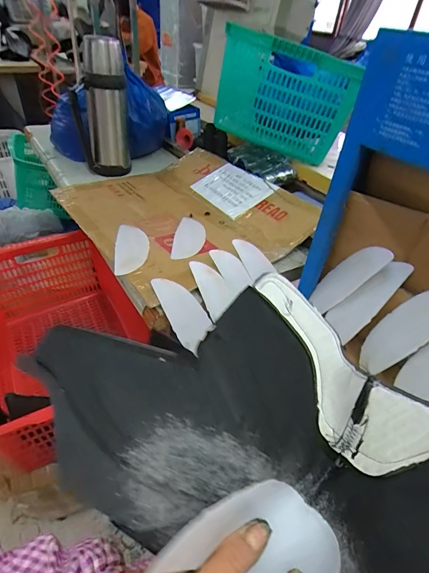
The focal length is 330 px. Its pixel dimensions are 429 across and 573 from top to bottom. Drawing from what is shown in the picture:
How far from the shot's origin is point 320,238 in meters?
0.600

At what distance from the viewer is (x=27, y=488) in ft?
2.411

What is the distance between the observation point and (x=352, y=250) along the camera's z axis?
23.10 inches

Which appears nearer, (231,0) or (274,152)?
(274,152)

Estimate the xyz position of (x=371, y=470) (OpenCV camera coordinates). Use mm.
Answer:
(108, 127, 232)

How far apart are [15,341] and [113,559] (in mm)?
907

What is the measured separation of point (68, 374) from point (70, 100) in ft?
3.246

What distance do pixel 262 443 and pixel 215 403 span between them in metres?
0.042

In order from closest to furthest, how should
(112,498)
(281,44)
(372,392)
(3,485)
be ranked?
(112,498) → (372,392) → (3,485) → (281,44)

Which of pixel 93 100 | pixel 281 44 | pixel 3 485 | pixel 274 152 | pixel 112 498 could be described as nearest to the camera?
pixel 112 498

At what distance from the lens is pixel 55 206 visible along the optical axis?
5.019 ft

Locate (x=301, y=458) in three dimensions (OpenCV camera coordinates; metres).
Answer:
(0.064, 0.126, 0.245)

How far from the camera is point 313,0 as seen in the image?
127.5 cm

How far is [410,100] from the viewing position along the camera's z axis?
1.338 ft

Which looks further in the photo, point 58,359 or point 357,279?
point 357,279

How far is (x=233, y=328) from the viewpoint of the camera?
0.270 metres

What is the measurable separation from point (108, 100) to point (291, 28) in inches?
34.30

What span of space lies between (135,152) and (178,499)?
1191mm

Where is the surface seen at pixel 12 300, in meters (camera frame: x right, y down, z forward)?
(-0.631, 0.045, 1.047)

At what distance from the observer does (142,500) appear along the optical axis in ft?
0.648

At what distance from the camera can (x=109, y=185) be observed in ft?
2.995

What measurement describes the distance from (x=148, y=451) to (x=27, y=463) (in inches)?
26.57

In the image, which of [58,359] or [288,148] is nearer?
[58,359]
